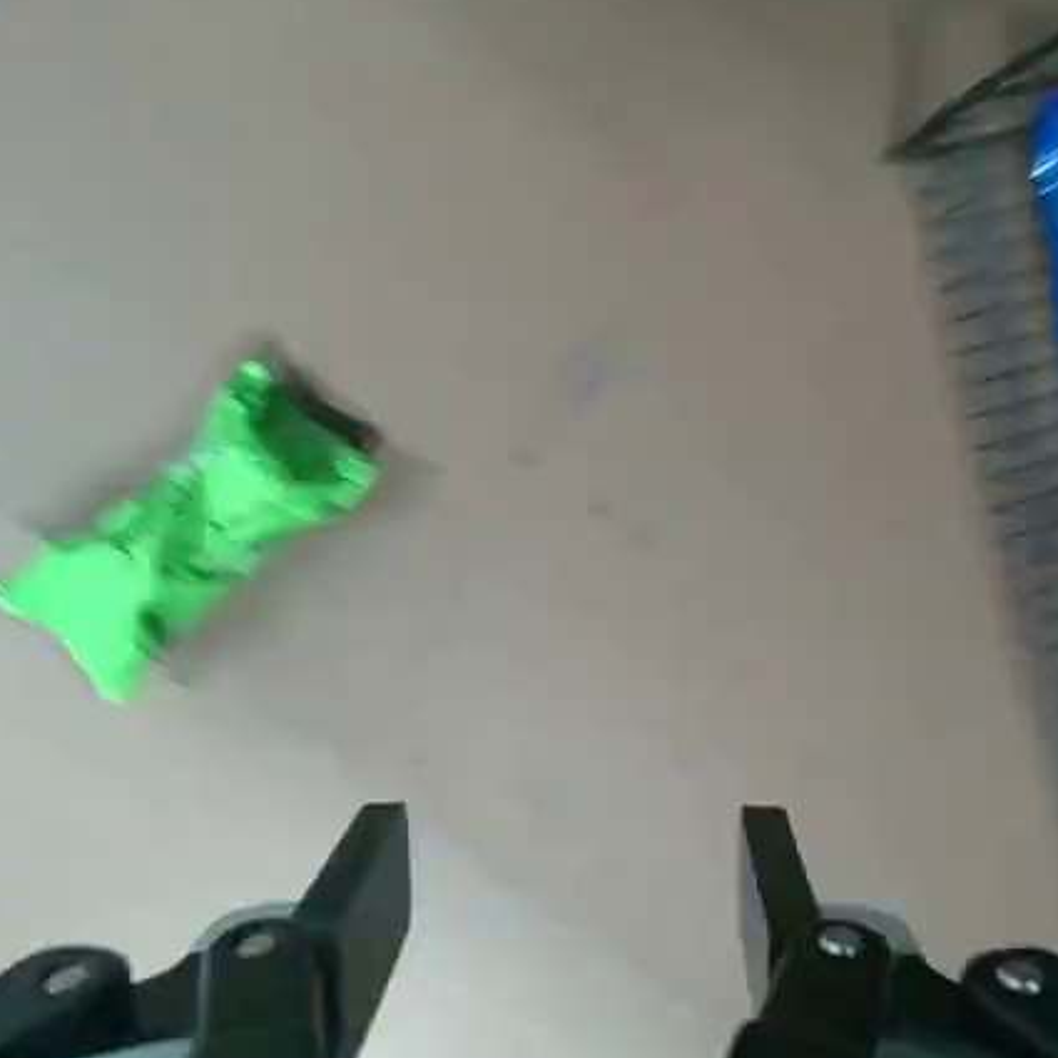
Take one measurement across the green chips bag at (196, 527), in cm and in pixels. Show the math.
True span ≈ 12.2 cm
Edge pixels: (65, 645), (330, 407)
Span in pixels = sqrt((330 - 65)^2 + (645 - 407)^2) = 356 px
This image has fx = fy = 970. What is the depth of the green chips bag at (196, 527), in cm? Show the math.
Distance from the camera = focal length * true span / span in pixels = 970 * 12.2 / 356 = 33.2 cm
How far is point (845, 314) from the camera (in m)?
0.384
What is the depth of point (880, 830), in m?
0.393
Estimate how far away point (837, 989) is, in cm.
9.6
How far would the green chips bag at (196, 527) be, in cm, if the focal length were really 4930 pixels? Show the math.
Distance from the camera = focal length * true span / span in pixels = 4930 * 12.2 / 356 = 168.9 cm
